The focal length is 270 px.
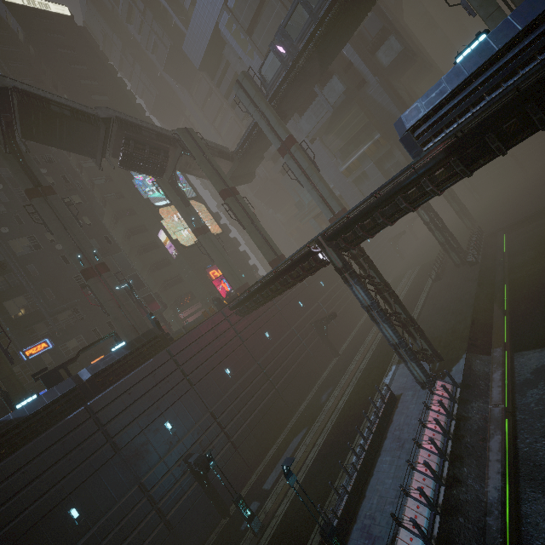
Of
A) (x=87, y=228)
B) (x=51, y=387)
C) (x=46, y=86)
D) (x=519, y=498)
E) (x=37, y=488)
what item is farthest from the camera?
(x=46, y=86)

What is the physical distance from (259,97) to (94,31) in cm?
7907

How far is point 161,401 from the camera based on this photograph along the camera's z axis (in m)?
19.8

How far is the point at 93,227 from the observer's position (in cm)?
3197

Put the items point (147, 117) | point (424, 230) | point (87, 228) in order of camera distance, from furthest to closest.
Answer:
point (424, 230) → point (147, 117) → point (87, 228)

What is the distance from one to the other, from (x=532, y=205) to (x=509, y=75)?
3514 cm

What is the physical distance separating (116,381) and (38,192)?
19.3m

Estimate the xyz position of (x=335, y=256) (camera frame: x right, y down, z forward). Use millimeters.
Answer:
(4081, -1014, 17531)

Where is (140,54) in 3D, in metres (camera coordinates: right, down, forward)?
(-33.68, -55.91, 69.75)

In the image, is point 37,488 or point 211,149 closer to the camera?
point 37,488

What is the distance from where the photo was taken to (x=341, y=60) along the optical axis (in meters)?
34.2

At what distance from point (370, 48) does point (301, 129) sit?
12.5 m

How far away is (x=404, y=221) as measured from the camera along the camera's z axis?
203ft

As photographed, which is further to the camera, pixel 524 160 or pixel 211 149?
pixel 524 160

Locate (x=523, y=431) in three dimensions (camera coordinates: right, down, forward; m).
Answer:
(11.72, 7.42, 12.73)

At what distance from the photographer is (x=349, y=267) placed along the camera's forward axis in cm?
1730

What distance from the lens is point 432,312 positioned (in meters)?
26.2

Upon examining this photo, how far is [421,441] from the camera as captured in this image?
13438 mm

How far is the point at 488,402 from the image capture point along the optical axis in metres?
15.0

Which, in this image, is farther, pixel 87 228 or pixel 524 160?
pixel 524 160

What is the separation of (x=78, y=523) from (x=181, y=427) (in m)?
6.86

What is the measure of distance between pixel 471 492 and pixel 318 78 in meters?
35.1

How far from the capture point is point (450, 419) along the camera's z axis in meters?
14.2
